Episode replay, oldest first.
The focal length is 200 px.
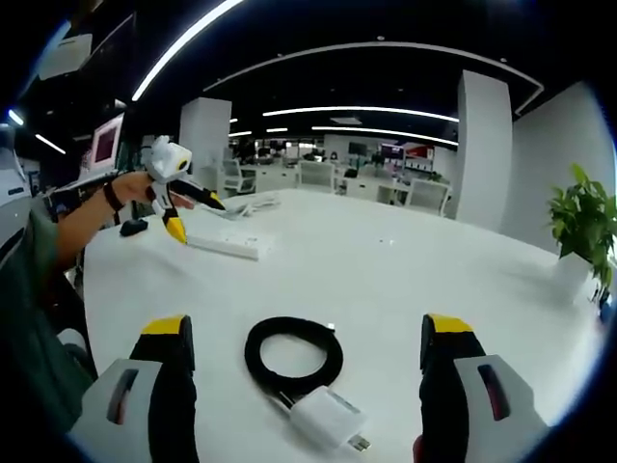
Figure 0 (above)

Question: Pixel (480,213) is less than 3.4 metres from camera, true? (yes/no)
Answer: Yes.

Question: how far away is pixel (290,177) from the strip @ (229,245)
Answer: About 2.63 metres.

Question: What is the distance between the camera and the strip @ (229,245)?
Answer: About 0.43 metres.

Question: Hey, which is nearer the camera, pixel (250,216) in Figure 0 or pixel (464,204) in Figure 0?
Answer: Pixel (250,216) in Figure 0.

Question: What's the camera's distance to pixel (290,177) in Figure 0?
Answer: About 2.92 metres.

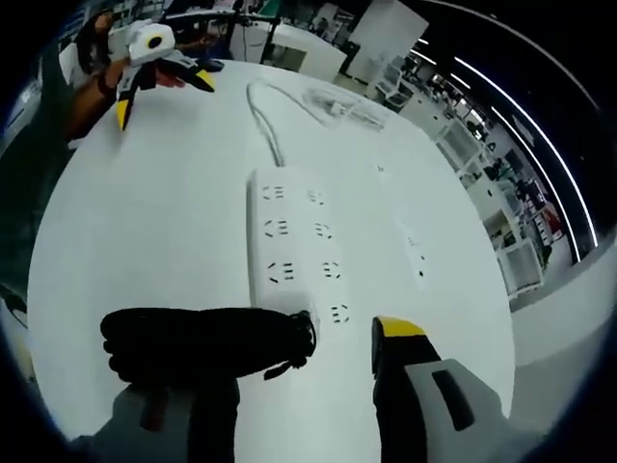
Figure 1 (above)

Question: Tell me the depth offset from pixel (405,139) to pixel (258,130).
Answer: About -0.29 metres.

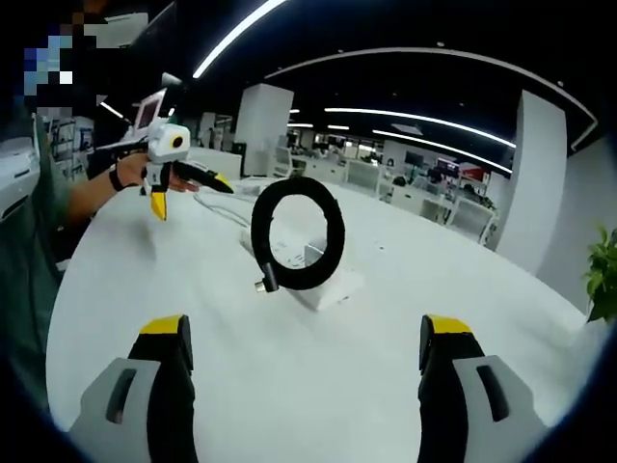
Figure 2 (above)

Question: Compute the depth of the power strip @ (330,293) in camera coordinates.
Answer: About 0.23 metres.

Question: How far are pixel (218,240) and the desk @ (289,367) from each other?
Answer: About 0.26 metres.

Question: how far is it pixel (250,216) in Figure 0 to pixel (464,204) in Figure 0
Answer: About 2.74 metres.

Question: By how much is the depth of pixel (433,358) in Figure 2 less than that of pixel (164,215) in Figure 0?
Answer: 0.22 metres.

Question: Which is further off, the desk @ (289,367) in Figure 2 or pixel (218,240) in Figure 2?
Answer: Pixel (218,240) in Figure 2.

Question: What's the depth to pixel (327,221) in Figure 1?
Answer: About 0.23 metres.

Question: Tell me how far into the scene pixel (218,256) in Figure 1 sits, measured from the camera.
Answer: About 0.19 metres.

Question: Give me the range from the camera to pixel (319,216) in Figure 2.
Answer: About 0.59 metres.

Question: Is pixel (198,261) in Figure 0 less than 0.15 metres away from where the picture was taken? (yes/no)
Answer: No.

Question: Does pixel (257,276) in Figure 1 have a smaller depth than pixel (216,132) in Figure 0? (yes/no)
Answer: Yes.

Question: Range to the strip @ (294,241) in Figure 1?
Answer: About 0.20 metres.

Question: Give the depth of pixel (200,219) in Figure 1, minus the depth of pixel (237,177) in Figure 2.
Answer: -2.10 metres.

